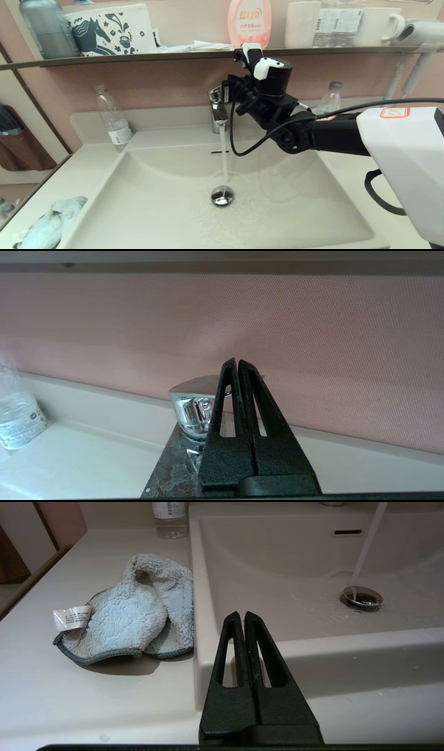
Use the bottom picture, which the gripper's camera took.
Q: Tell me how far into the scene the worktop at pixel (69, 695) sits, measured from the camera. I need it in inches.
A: Roughly 7.7 inches from the viewpoint.
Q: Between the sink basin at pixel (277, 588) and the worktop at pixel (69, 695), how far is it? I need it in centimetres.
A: Roughly 34.8 centimetres.
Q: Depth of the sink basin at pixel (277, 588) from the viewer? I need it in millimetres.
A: 415 millimetres from the camera.
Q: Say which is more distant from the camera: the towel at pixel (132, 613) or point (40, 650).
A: That would be point (40, 650).
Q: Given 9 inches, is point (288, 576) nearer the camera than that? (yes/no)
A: no
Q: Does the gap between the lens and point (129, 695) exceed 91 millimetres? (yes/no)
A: yes
